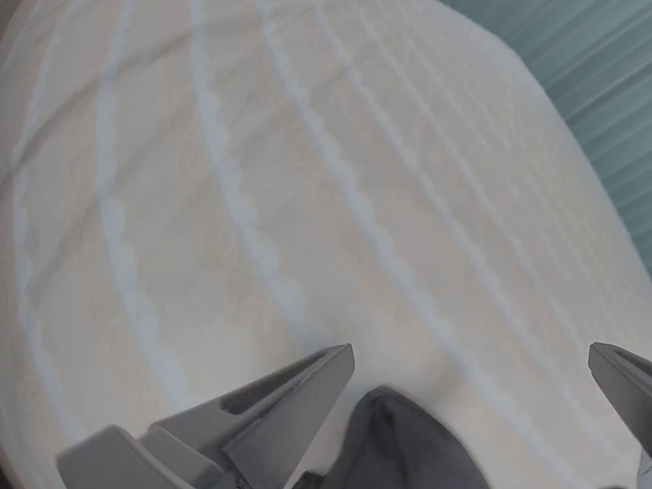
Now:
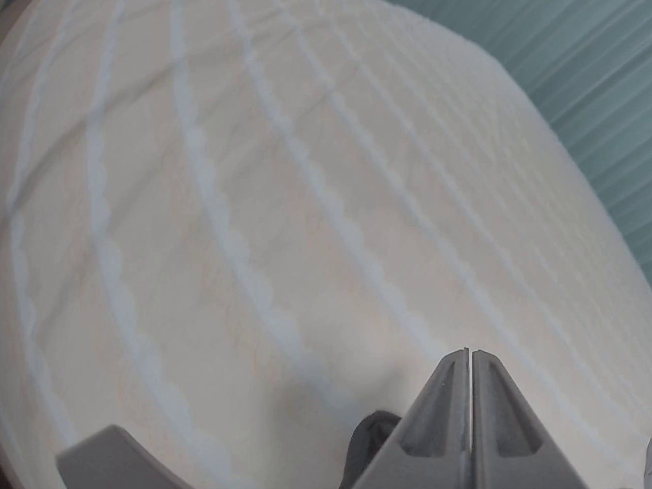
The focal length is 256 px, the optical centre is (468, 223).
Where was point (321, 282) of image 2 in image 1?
[330, 252]
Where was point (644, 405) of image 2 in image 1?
hidden
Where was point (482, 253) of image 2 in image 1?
[492, 238]
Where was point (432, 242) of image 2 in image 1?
[444, 223]
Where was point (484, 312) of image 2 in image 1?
[492, 297]
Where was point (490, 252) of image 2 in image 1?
[501, 239]
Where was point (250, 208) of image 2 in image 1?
[263, 174]
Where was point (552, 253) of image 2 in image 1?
[561, 246]
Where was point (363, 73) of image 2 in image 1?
[382, 53]
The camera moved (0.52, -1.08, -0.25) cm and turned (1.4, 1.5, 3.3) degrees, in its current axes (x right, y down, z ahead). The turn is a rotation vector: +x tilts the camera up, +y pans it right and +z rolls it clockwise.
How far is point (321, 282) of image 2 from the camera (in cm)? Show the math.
Match in image 1: (330, 252)
Lens distortion: too large to triangulate
Depth ~ 15.1 cm
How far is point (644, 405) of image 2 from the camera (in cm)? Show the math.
Match in image 1: hidden, so can't triangulate
Depth ~ 40.0 cm
